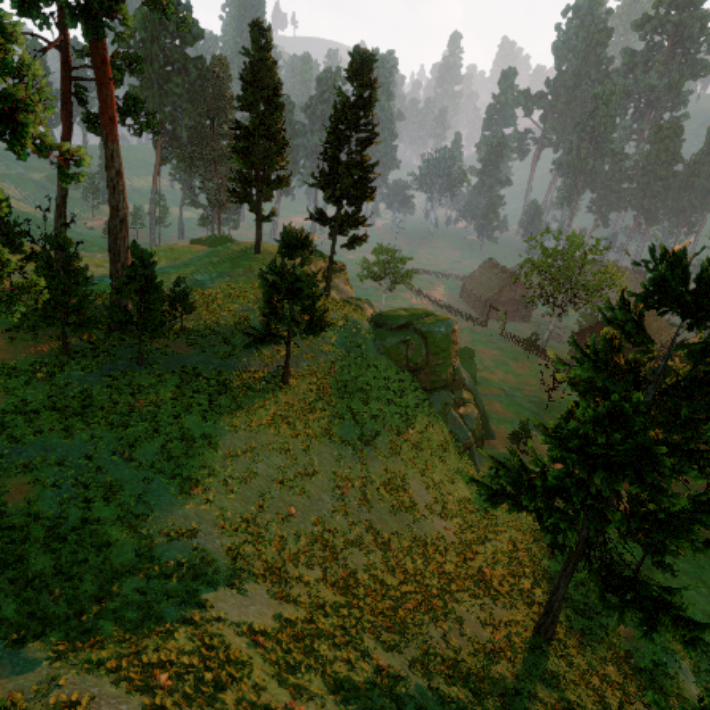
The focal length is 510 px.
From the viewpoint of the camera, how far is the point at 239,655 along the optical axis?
13465 millimetres

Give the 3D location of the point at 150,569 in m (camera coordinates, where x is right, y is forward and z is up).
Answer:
(-7.00, 16.33, -7.31)

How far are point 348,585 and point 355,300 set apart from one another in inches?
980

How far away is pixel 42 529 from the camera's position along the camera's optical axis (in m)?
16.6

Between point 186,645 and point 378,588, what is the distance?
9.45m

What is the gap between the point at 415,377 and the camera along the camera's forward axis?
3576cm

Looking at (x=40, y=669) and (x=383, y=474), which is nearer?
(x=40, y=669)

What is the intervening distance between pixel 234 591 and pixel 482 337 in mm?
63041

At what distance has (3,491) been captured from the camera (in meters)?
17.4

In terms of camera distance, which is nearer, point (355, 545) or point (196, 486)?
point (196, 486)

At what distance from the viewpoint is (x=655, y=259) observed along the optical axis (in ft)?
55.1

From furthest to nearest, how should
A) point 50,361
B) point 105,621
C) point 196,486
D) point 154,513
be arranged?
point 50,361 → point 196,486 → point 154,513 → point 105,621

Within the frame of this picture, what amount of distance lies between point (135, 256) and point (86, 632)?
52.8 feet

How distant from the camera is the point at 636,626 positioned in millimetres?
17735

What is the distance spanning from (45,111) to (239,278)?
3103 centimetres

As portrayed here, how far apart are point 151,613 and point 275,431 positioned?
1170 cm

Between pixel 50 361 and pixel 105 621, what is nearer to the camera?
pixel 105 621

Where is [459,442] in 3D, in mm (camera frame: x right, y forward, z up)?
(7241, 36896, -6280)

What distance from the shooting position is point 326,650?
1524 cm

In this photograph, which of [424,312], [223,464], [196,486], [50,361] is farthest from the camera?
[424,312]

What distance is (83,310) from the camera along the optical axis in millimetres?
24734

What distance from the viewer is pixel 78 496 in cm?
1809

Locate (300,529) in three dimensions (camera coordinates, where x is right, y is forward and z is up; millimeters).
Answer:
(-2395, 21433, -7546)
